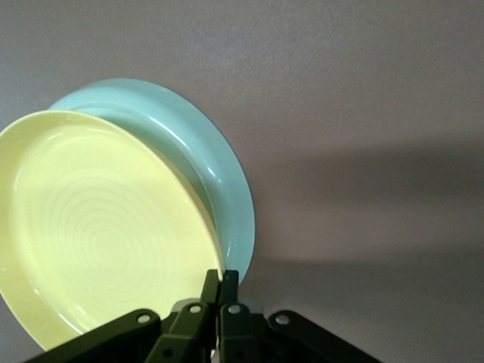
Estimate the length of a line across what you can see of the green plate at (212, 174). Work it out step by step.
True span: about 14.1 cm
Edges: (94, 82), (255, 228)
Apparent span = sqrt((255 - 94)^2 + (228 - 82)^2) = 217 px
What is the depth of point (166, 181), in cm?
16.3
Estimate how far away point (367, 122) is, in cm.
14.8
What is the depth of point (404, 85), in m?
0.139
